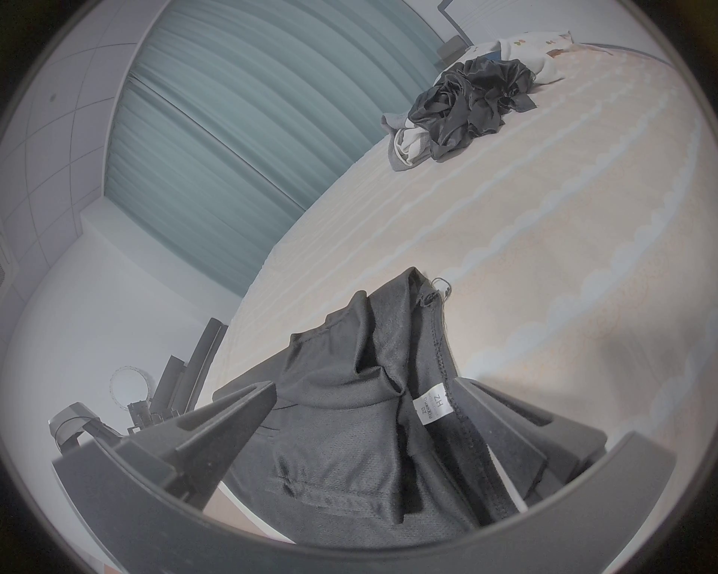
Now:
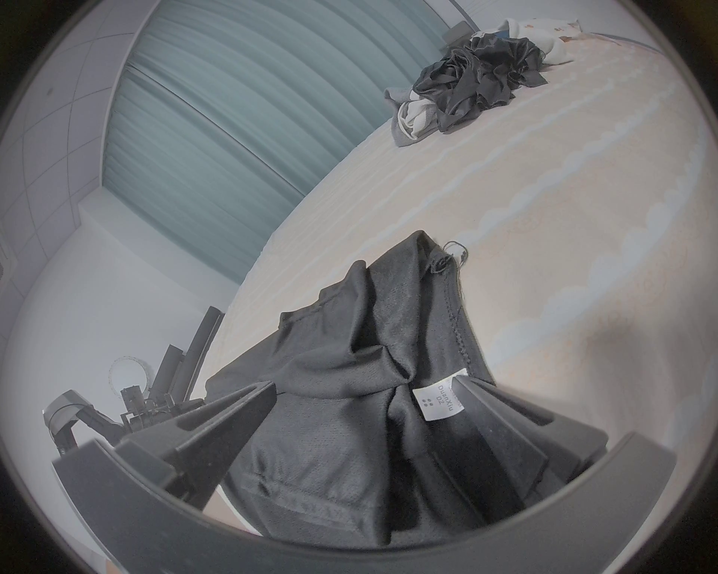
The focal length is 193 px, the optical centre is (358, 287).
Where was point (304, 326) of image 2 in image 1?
[313, 346]
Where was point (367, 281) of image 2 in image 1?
[367, 310]
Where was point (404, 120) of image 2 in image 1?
[400, 147]
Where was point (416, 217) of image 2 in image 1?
[409, 250]
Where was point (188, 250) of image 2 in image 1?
[189, 261]
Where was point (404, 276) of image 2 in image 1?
[398, 309]
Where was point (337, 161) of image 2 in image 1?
[335, 177]
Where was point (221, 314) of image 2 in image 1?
[223, 326]
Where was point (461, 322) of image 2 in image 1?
[442, 348]
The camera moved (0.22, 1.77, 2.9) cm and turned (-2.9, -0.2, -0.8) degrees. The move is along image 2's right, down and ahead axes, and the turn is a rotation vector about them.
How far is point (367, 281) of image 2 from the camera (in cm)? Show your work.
In image 1: (367, 310)
Lens distortion: small
Without the rotation = (367, 310) rotated by (2.9, 0.2, 0.8) degrees = (367, 300)
Disparity in y = 300 - 281 = 19 px
Pixels from centre = 300 - 287 = 13 px
Depth = (focal length · move down - pixels from centre · move ahead) / disparity = (193 · 1.77 - 13 · 2.9) / 19 = (341.61 - 37.7) / 19 = 303.91 / 19 = 16.0 cm
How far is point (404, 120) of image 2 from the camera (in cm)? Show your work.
In image 1: (400, 147)
Lens distortion: too large to triangulate
Depth ≈ 29.4 cm
